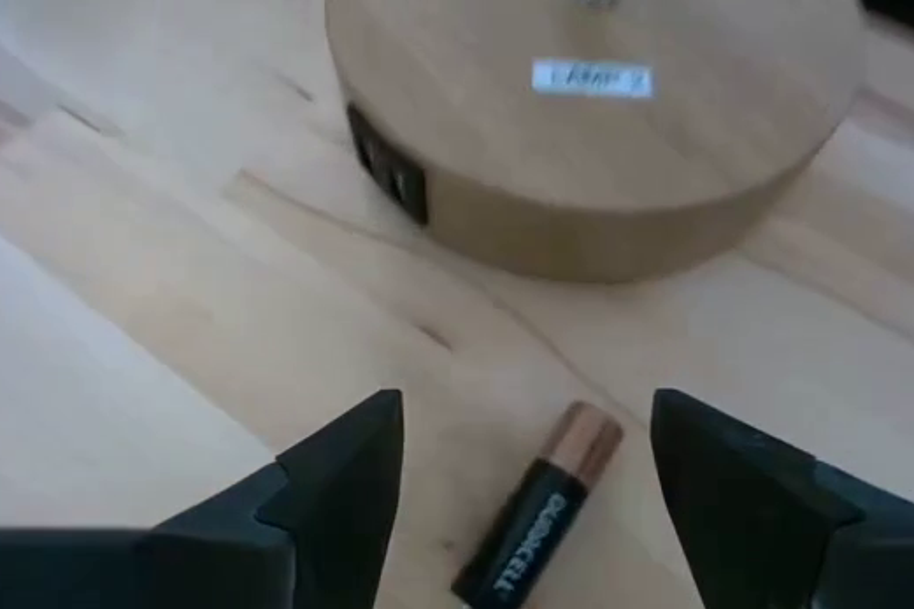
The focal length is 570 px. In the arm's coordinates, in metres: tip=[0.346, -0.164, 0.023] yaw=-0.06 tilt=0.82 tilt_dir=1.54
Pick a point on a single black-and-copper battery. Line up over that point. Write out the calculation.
Single black-and-copper battery: pixel (539, 515)
Spot straight below the gripper: (520, 445)
Offset right in the image ≈ 0.003 m
Offset up in the image ≈ -0.017 m
Image right, in the arm's axes = (cos(yaw), sin(yaw)) = (cos(-0.06), sin(-0.06)) = (0.998, -0.060)
Image up, in the arm's axes = (-sin(yaw), cos(yaw)) = (0.060, 0.998)
Move = offset right · image right + offset up · image up = 0.003 · (0.998, -0.060) + (-0.017) · (0.060, 0.998) = (0.002, -0.017) m
Goal = tip + move = (0.346, -0.164) + (0.002, -0.017) = (0.348, -0.181) m
Length of the move = √(0.002² + (-0.017)²) = 0.017 m
Lined up to begin with (within 0.02 m)? 0.017 < 0.02, so yes
